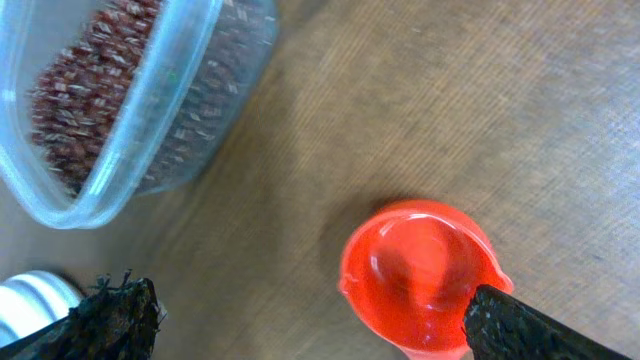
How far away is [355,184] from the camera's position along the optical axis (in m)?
0.160

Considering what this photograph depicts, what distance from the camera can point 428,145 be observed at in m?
0.144

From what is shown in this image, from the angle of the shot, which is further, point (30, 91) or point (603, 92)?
point (30, 91)

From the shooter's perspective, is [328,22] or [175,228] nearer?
[328,22]

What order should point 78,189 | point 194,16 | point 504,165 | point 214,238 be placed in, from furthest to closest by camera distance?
point 214,238
point 78,189
point 504,165
point 194,16

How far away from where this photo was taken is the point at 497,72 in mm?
131

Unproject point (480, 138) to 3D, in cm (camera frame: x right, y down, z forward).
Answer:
(6.8, -1.7, 13.5)

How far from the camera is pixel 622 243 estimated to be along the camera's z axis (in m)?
0.117

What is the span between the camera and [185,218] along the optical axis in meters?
0.213

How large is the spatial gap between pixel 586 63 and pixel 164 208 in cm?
23.8

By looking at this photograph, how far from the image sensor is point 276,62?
17.6cm

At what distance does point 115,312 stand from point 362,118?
0.402ft

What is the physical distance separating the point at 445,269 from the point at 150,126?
134 millimetres

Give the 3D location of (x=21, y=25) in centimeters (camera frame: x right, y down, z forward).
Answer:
(-14.8, -7.7, 16.1)

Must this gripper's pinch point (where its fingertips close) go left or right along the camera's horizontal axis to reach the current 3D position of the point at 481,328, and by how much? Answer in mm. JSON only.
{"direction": "right", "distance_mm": 46}

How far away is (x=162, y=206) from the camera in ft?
0.731

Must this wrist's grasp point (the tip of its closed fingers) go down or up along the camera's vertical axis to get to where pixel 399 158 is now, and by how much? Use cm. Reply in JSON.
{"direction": "up", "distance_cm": 4.5}

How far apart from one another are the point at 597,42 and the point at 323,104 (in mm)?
110

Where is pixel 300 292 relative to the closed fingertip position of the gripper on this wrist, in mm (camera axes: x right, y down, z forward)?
(-9, 27, 83)

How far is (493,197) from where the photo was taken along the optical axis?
13.4 cm

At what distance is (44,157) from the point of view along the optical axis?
0.557 feet

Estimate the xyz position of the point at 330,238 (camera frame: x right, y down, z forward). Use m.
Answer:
(0.007, 0.030, 0.168)

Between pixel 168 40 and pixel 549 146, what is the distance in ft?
0.475

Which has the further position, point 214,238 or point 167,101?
point 214,238

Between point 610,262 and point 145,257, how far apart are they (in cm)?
26.1

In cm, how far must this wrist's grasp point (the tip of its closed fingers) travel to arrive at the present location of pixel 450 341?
6.9

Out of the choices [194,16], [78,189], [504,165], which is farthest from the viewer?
[78,189]
